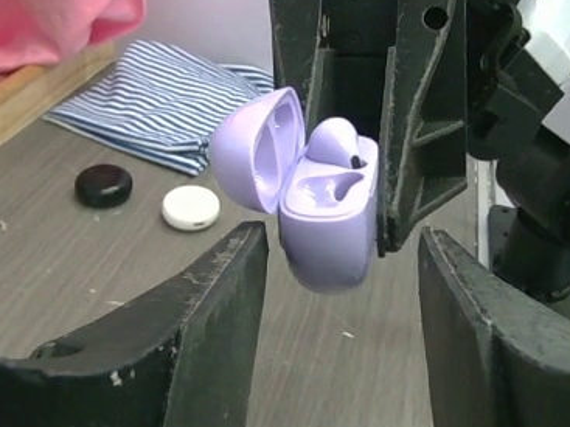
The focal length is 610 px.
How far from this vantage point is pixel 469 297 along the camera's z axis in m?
0.096

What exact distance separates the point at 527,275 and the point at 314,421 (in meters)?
0.215

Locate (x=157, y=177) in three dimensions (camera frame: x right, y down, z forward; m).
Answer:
(-0.121, -0.035, 0.599)

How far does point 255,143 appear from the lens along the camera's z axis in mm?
133

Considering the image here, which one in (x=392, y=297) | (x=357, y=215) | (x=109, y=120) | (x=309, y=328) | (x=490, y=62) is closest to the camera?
(x=357, y=215)

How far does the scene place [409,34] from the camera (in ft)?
0.619

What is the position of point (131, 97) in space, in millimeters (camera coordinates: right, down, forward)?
(-169, -130, 686)

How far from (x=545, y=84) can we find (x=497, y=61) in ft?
0.128

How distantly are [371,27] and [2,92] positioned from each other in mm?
492

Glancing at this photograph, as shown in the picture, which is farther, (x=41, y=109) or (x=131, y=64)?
(x=131, y=64)

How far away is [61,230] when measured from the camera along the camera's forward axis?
0.528m

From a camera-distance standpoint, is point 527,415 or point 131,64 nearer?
point 527,415

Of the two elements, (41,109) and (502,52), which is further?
(41,109)

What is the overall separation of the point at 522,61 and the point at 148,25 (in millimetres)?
625

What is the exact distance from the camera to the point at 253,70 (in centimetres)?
81.0

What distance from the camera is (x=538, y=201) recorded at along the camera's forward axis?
433 mm

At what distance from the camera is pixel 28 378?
4.6 cm

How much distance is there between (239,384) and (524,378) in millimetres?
69

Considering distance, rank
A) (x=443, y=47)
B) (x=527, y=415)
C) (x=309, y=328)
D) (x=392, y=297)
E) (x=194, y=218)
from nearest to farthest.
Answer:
(x=527, y=415) → (x=443, y=47) → (x=309, y=328) → (x=392, y=297) → (x=194, y=218)

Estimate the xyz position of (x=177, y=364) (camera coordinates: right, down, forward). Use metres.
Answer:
(-0.013, 0.018, 0.077)

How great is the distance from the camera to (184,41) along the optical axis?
830 mm

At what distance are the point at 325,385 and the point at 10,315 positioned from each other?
0.742 feet

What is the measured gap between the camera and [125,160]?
619 millimetres
